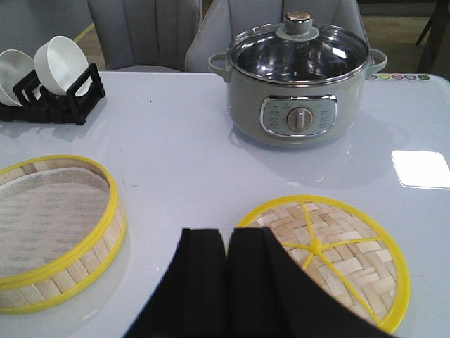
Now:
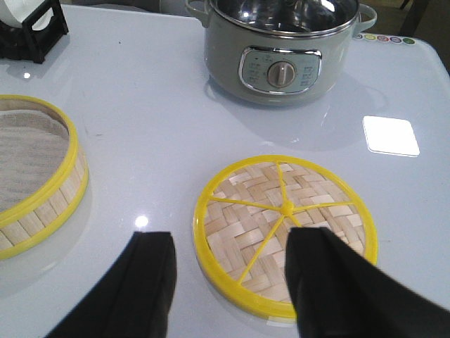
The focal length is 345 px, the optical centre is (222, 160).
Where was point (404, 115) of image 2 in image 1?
[426, 149]
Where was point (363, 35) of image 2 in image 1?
[378, 75]
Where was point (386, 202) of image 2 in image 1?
[416, 236]
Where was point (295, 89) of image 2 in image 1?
[315, 131]
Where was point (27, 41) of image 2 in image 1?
[70, 107]
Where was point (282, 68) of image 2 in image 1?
[300, 113]
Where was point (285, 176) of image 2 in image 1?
[311, 215]
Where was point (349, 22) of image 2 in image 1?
[361, 67]
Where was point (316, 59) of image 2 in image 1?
[332, 103]
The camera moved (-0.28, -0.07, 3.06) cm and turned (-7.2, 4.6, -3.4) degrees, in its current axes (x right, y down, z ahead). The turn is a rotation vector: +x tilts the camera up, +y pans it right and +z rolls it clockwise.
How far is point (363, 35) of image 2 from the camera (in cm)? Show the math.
Match in image 1: (378, 75)
Lens distortion: small
Without the rotation = (378, 75) rotated by (7.2, -4.6, 3.4) degrees = (357, 40)
Disparity in x = 357 - 363 = -6 px, too small to triangulate
Depth ≈ 75.3 cm
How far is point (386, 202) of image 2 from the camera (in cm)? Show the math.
Match in image 1: (416, 236)
Lens distortion: small
Without the rotation = (416, 236) rotated by (7.2, -4.6, 3.4) degrees = (374, 199)
Disparity in x = 374 - 386 = -12 px
Pixels from centre = 374 - 222 = 152 px
Depth = (focal length · move right - pixels from centre · move ahead) / disparity = (345 · (-0.28) - 152 · 3.06) / (-12) = (-96.6 - 465.12) / (-12) = -561.72 / (-12) = 46.8 cm
